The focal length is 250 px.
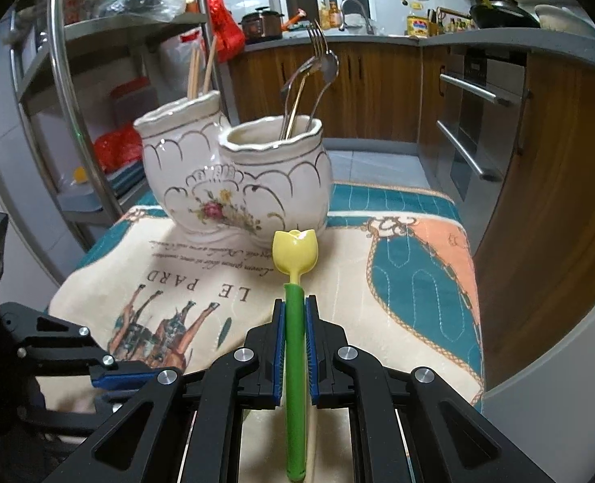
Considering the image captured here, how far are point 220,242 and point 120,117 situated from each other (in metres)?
0.795

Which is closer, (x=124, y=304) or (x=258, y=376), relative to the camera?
(x=258, y=376)

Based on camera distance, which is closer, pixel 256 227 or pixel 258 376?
pixel 258 376

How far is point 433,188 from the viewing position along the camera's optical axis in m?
1.086

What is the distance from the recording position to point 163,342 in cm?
15.6

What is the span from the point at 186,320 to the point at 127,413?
0.433 feet

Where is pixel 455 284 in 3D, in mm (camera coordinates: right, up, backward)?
(124, -33, -165)

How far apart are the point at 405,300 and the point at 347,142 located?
1542 mm

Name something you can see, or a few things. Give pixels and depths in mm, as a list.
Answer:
- spoon (330,66): 163 mm
- white ceramic two-pocket utensil holder (231,180): 175 mm
- yellow tulip-shaped bowl (295,257): 127 mm
- bench (418,237): 207 mm

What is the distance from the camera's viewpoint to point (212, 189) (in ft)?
0.610

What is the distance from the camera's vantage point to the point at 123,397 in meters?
0.092

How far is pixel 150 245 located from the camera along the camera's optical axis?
24.2 centimetres

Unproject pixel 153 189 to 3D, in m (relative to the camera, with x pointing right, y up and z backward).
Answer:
(-0.128, 0.047, -0.192)

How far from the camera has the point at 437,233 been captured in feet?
0.675

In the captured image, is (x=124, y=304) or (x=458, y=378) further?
(x=124, y=304)

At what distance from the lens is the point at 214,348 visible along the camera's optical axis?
6.01 inches

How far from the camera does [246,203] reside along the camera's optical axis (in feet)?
0.582

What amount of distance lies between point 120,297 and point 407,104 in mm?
1599
